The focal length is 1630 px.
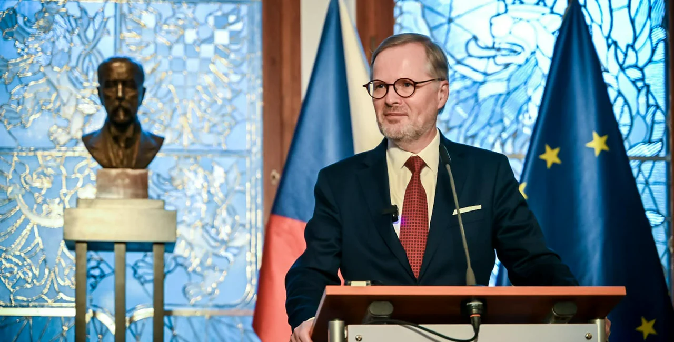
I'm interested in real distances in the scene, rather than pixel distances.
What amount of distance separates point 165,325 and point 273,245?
100 centimetres

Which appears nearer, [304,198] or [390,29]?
[304,198]

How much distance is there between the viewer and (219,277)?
7.49 meters

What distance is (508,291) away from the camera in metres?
2.72

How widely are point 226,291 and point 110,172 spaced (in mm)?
1178

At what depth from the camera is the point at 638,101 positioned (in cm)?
816

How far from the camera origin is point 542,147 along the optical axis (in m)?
6.93

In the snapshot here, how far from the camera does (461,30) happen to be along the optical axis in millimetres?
8164

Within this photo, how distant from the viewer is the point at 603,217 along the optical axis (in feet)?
21.8

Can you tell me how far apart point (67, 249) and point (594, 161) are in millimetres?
2334

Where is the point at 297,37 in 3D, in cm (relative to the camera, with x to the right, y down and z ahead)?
(-19, -64, 778)

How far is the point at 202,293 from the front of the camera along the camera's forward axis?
7.46 meters

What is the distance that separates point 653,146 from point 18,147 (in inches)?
122

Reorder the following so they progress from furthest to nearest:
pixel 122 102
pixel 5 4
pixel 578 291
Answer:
1. pixel 5 4
2. pixel 122 102
3. pixel 578 291

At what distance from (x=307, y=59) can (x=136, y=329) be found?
4.94 ft

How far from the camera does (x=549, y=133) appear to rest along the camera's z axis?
22.8 ft

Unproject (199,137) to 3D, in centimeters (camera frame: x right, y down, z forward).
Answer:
(-65, -16, 768)

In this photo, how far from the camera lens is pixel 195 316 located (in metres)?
7.43

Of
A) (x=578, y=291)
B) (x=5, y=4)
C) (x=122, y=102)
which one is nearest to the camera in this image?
(x=578, y=291)

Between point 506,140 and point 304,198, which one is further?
point 506,140

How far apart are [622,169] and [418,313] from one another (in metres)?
4.12

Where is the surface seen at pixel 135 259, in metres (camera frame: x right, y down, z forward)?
(-0.92, 0.40, 7.48)

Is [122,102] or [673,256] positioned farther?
[673,256]
